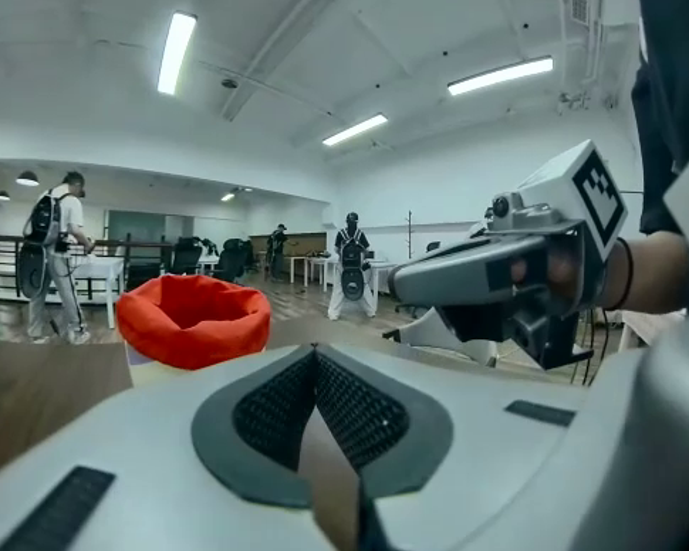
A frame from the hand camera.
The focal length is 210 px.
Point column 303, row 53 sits 175.8 cm from the camera.
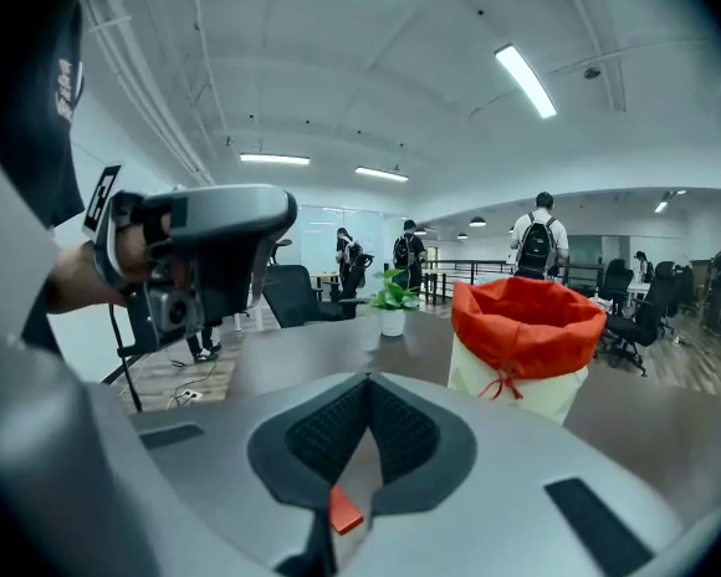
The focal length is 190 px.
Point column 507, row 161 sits 248.9 cm from the camera.
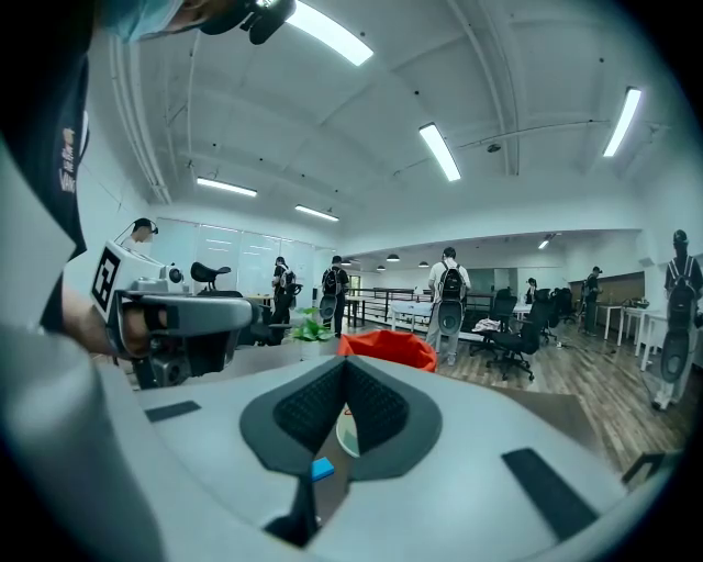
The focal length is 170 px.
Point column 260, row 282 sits 410.5 cm from the camera.
